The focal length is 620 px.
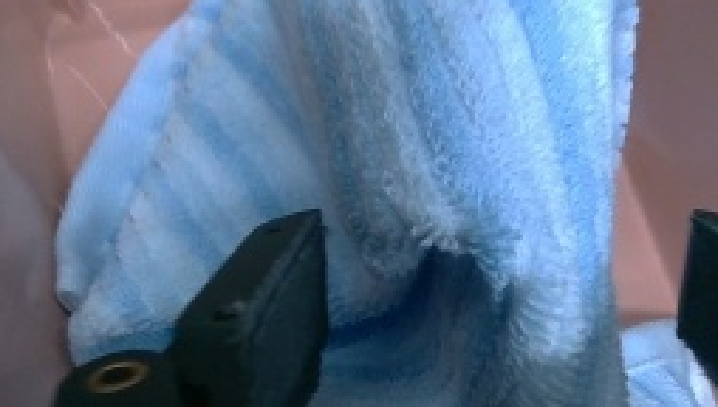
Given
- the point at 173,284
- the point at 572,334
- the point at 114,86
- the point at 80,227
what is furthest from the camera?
the point at 114,86

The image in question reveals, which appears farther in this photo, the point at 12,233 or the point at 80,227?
the point at 80,227

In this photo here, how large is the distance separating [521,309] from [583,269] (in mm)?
11

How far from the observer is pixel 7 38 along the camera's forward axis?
0.572ft

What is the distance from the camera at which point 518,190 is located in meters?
0.085

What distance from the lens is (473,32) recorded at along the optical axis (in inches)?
3.46

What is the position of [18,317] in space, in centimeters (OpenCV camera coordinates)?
(-7.0, 2.4, 13.9)

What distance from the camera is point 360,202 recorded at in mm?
96

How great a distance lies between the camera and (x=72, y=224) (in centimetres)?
16.9

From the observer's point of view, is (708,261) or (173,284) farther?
(173,284)

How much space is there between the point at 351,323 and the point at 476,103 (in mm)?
48

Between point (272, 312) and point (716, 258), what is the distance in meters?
0.064

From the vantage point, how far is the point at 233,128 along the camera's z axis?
12.5cm

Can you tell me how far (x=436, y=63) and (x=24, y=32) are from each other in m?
0.146

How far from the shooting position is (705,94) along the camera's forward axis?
169mm

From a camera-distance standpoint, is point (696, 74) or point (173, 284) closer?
point (173, 284)

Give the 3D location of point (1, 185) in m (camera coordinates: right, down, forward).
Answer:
(-0.077, -0.004, 0.148)

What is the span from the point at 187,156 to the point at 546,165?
3.01 inches

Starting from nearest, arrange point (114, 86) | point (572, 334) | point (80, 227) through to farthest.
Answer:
point (572, 334) → point (80, 227) → point (114, 86)

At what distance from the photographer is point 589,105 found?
87 millimetres

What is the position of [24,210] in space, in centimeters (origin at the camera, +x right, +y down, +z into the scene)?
(-7.8, 0.2, 15.8)

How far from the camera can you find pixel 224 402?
0.070 metres

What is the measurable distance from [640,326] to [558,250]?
0.121 m
